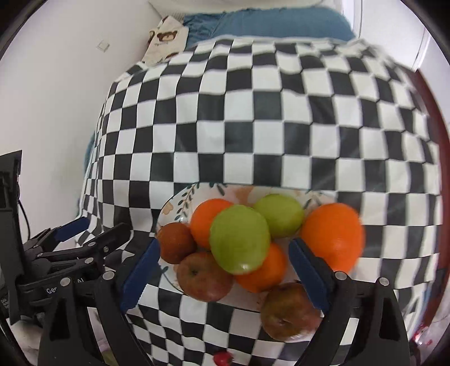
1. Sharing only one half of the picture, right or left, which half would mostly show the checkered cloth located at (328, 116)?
Right.
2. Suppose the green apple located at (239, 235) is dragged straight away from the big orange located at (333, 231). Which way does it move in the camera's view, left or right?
Left.
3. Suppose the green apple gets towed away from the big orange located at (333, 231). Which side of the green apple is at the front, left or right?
Left.
